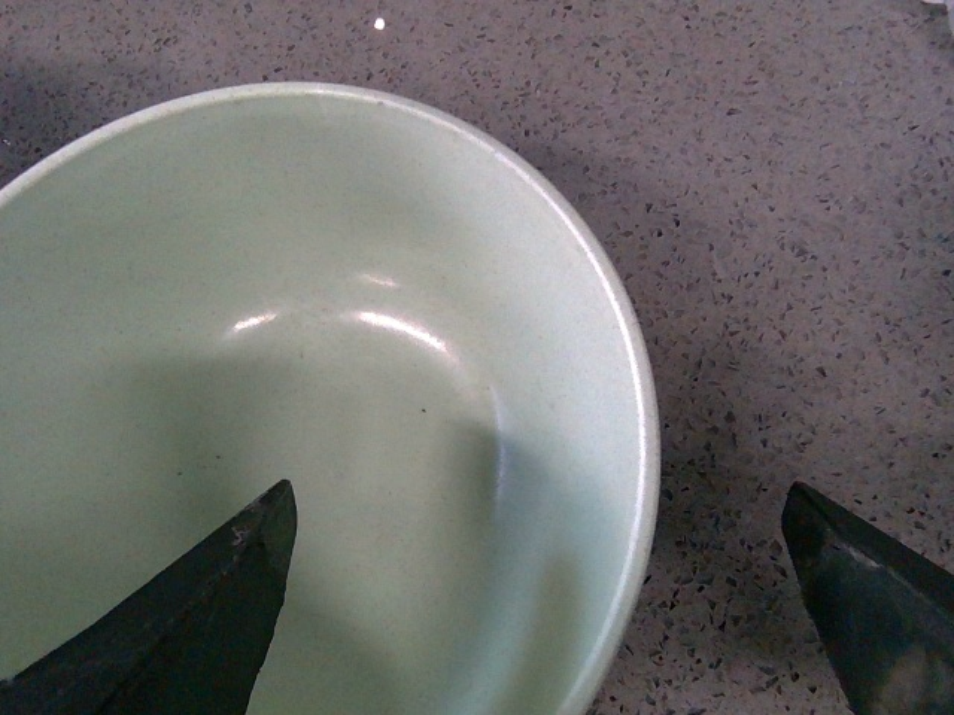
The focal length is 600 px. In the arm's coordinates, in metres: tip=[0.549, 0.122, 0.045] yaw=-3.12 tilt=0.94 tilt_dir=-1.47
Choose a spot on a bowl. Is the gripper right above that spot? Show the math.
Bowl: pixel (316, 286)
Going straight down, the gripper lands at: (527, 519)
Offset right in the image ≈ -0.050 m
Offset up in the image ≈ 0.056 m
Image right, in the arm's axes = (cos(yaw), sin(yaw)) = (cos(-3.12), sin(-3.12)) = (-1.000, -0.022)
Image up, in the arm's axes = (-sin(yaw), cos(yaw)) = (0.022, -1.000)
Move = offset right · image right + offset up · image up = -0.050 · (-1.000, -0.022) + 0.056 · (0.022, -1.000) = (0.051, -0.055) m
Target = tip + move = (0.549, 0.122) + (0.051, -0.055) = (0.600, 0.067) m
Length of the move = √(0.051² + (-0.055)²) = 0.075 m
Lined up (within 0.02 m)? 0.075 ≥ 0.02, so no
